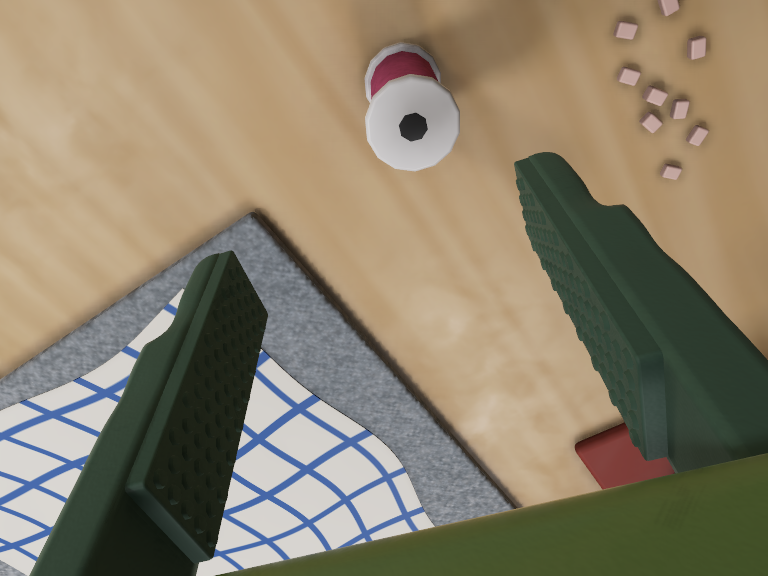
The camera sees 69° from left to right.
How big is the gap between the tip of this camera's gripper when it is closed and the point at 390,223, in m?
0.132

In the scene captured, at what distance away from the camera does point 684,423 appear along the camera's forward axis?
0.232 ft

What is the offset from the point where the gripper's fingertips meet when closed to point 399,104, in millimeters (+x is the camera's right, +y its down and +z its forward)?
(6, -46, 39)

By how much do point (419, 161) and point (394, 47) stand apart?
2.44 inches

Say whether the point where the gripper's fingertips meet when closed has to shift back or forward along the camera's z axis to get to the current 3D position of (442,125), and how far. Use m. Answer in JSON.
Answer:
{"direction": "forward", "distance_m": 0.044}

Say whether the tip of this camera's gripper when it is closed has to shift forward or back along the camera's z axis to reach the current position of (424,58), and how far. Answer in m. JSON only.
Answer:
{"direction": "forward", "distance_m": 0.083}

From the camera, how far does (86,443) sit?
0.345 m

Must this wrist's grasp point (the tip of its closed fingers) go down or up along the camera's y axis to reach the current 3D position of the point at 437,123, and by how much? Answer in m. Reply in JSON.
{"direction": "up", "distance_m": 0.041}

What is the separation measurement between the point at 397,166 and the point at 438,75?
6.1 centimetres

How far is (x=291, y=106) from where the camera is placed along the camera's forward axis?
243mm

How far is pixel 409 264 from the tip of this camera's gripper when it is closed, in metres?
0.145

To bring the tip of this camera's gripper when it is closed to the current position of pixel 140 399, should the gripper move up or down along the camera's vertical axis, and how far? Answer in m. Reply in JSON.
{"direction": "down", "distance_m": 0.034}

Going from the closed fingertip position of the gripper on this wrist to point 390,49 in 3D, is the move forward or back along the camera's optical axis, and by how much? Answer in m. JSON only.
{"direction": "forward", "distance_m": 0.081}

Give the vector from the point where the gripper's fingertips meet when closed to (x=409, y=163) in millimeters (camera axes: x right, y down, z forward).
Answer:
(10, -29, 51)

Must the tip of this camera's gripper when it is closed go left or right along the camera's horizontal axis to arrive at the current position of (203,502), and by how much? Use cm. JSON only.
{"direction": "left", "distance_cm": 3.0}

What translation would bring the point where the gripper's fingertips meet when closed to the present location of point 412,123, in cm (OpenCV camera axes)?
(1.0, -4.1, 4.2)

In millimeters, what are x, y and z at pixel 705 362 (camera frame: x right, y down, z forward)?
(39, 9, 67)

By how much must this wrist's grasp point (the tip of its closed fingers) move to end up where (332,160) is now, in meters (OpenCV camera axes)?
(-0.023, -0.045, 0.112)

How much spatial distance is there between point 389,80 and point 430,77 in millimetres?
18

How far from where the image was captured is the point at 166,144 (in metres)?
0.251
